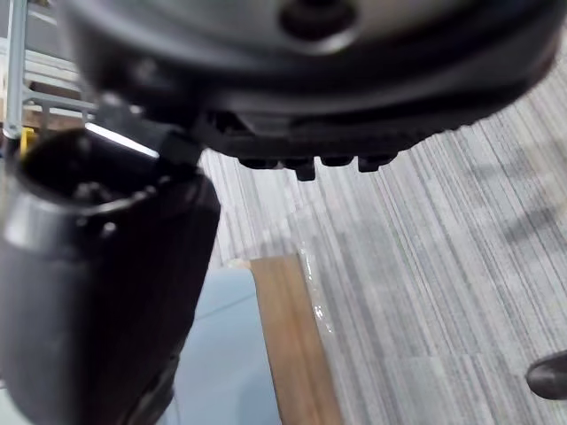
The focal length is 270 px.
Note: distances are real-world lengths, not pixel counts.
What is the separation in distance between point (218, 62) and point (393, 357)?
86.0 cm

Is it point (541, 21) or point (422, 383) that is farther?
point (422, 383)

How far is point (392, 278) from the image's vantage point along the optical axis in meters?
0.727

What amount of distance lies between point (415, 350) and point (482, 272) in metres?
0.267

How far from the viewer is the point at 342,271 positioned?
32.90 inches

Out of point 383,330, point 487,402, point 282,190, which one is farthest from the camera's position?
point 282,190

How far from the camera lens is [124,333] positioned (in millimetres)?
53

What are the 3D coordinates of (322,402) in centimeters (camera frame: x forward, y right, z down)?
(85.0, 10.3, 57.8)

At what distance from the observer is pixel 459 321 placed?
2.046 feet

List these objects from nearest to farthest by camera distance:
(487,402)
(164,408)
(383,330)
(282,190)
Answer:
(164,408) → (487,402) → (383,330) → (282,190)

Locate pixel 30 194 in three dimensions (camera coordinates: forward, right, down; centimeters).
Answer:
(4.0, -3.9, -0.4)

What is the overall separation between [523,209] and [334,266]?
48.8cm

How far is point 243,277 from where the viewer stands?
30.12 inches

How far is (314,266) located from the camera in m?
0.910

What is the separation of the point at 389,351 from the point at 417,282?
221 millimetres

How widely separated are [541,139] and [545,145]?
0.014 m

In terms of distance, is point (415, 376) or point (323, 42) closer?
point (323, 42)

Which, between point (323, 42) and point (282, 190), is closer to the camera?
point (323, 42)

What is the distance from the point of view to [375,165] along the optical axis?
9.2 cm

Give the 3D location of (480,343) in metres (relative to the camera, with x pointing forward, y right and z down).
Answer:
(0.596, 0.426, 0.275)

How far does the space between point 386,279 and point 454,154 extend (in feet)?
1.168

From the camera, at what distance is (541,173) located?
20.03 inches

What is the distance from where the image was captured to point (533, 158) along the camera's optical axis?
0.514 meters
